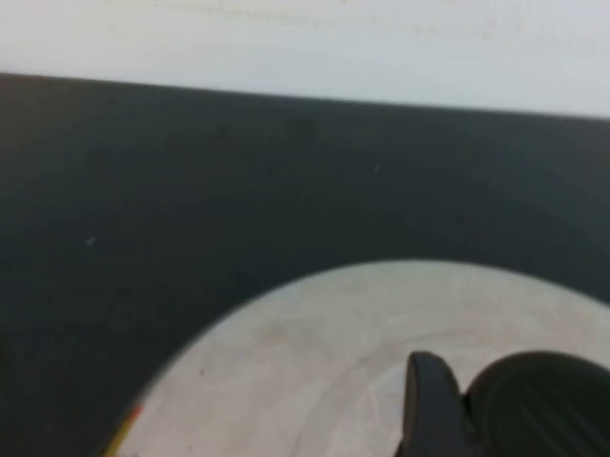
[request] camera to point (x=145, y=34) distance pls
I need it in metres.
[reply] Approximately 0.287 m
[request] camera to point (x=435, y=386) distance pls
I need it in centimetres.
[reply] Approximately 9.8 cm
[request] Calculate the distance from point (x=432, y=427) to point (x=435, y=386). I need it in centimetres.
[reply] Approximately 1.3 cm
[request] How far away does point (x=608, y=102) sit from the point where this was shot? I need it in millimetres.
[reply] Approximately 295 mm
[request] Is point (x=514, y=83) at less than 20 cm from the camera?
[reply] No
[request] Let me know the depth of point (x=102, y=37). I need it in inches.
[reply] Approximately 11.3 in
